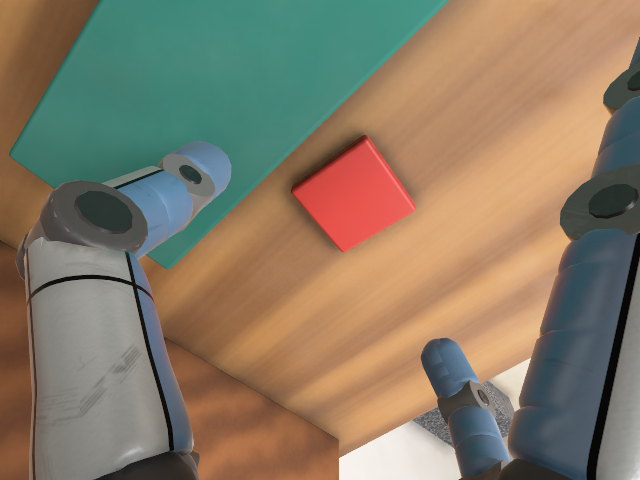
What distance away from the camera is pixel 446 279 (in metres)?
0.210

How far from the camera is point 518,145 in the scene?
0.554 feet

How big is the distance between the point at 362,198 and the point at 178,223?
0.111 metres

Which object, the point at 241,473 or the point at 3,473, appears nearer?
the point at 3,473

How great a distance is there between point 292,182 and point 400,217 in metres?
0.055

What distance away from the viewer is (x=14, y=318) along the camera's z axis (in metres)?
0.190

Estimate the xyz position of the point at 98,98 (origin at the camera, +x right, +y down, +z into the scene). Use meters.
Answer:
(-0.072, -0.046, 0.123)

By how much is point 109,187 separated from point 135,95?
0.236ft

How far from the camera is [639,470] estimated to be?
0.121 feet

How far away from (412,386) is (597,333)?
234mm

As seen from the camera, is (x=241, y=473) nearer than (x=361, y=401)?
Yes

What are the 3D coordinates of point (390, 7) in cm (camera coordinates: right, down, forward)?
(2.0, -6.5, 10.6)

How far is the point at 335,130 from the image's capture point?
0.556ft

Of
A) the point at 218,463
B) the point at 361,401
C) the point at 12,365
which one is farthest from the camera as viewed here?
the point at 361,401

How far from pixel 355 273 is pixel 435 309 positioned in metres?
0.054

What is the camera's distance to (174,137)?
12.8 cm

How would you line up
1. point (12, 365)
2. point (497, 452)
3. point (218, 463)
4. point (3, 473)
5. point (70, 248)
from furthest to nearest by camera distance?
point (218, 463), point (12, 365), point (3, 473), point (497, 452), point (70, 248)

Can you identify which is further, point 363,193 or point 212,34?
point 363,193

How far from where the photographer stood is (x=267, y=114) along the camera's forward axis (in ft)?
0.403

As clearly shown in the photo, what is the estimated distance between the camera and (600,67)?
0.495ft

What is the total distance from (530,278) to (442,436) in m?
1.417

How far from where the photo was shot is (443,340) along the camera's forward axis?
0.456 ft

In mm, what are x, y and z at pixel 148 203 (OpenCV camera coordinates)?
(-32, -7, 70)
